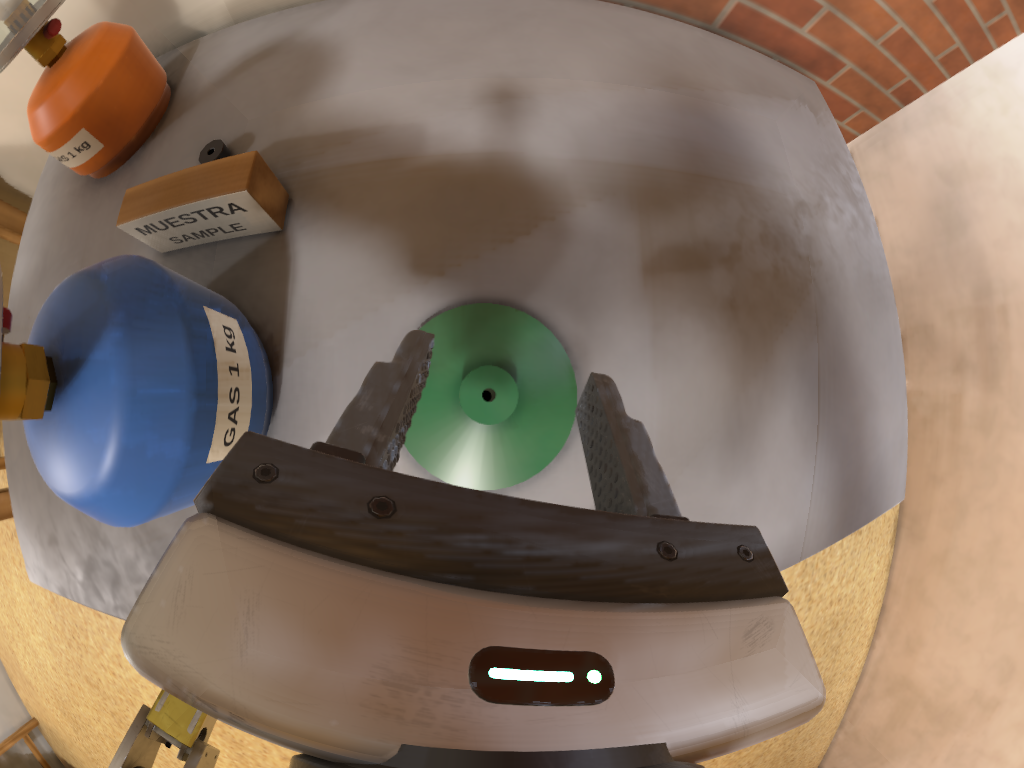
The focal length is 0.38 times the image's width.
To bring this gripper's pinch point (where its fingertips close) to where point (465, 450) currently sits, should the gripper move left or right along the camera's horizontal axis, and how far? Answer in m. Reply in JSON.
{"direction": "left", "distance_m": 0.026}

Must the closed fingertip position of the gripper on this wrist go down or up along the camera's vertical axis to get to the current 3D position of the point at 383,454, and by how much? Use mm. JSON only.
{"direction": "down", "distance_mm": 20}

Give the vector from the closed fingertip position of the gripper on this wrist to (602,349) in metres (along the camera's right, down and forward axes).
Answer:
(0.061, -0.019, 0.099)

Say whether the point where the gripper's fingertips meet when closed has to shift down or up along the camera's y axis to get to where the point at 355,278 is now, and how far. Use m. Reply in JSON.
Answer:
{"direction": "up", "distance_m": 0.064}

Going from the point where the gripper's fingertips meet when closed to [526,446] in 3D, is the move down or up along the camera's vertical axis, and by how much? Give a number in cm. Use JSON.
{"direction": "down", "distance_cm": 4.1}

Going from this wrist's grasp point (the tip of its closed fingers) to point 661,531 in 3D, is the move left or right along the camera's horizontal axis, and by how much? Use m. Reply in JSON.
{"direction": "right", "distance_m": 0.030}

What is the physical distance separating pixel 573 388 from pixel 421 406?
93mm

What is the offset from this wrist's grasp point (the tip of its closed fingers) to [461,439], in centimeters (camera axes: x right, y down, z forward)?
(-2.8, 3.6, 7.0)

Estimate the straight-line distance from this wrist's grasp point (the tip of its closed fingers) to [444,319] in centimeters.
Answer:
9.4

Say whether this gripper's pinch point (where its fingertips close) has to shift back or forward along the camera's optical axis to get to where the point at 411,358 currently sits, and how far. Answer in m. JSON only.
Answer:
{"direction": "back", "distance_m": 0.030}

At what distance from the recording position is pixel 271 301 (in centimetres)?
22.2

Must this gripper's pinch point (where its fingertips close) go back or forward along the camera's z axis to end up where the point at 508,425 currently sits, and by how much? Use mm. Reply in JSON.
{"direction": "forward", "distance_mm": 73}

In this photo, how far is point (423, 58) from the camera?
0.247 m

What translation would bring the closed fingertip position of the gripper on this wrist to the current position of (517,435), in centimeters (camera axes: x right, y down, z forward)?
(0.5, 3.4, 7.5)

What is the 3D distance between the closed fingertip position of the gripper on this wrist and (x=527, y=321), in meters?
0.092

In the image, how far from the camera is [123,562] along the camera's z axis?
18.6cm

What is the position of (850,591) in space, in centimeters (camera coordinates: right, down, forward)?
(157.6, 96.6, 114.2)

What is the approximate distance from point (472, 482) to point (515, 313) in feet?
0.347

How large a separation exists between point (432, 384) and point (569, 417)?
8.5 cm

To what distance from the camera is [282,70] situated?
0.750 ft
